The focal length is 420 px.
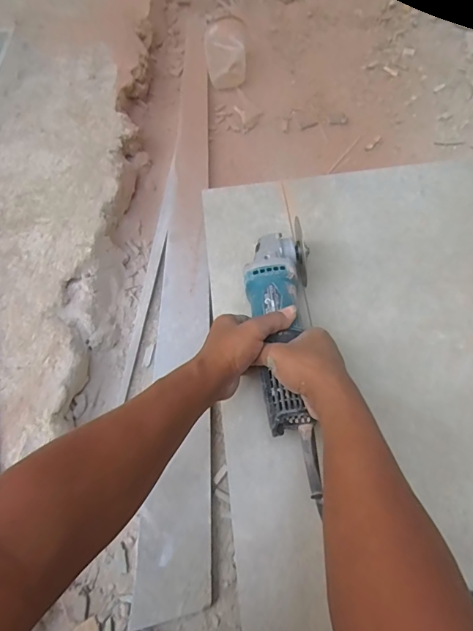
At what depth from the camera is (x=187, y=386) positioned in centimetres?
36.4

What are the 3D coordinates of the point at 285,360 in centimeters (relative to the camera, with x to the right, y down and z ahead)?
(4.8, 4.4, 40.2)

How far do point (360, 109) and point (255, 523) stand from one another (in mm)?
755

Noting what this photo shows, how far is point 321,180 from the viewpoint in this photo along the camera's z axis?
0.641m

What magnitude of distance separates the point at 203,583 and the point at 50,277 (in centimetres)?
44.2

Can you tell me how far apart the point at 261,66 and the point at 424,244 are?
0.550m

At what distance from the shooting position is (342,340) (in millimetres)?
516

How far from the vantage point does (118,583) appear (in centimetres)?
48.9

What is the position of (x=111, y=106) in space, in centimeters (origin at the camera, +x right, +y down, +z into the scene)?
(-22.2, -37.1, 73.8)

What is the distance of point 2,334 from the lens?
22.11 inches

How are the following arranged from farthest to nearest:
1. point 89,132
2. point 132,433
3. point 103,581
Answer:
point 89,132 > point 103,581 > point 132,433

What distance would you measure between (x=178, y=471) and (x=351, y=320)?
292mm

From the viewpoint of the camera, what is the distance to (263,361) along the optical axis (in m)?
0.422

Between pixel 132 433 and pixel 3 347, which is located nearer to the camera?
pixel 132 433

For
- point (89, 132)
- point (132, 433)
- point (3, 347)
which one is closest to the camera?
point (132, 433)

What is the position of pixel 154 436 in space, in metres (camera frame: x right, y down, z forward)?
(-0.063, 0.092, 0.316)

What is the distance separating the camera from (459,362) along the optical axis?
1.640 feet

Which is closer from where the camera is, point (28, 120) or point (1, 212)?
point (1, 212)

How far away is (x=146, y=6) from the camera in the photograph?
0.865 m

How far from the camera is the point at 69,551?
9.85 inches

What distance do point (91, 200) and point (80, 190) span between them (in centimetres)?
2.9

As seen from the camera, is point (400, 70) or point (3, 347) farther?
point (400, 70)

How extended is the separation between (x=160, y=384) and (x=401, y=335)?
0.319 meters
